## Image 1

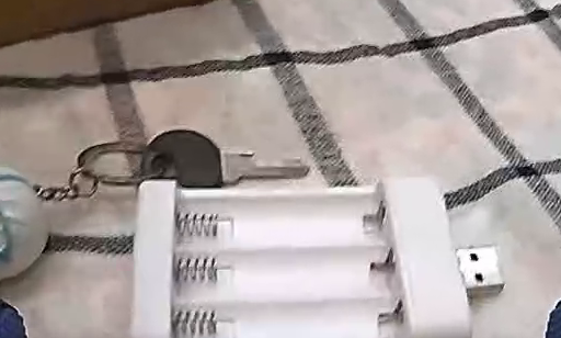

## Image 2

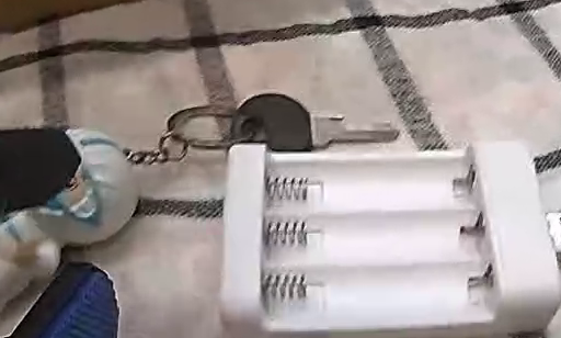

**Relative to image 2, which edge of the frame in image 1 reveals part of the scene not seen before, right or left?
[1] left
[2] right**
2

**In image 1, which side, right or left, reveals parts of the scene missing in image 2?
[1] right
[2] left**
1

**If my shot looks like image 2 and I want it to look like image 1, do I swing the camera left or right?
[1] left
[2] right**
2

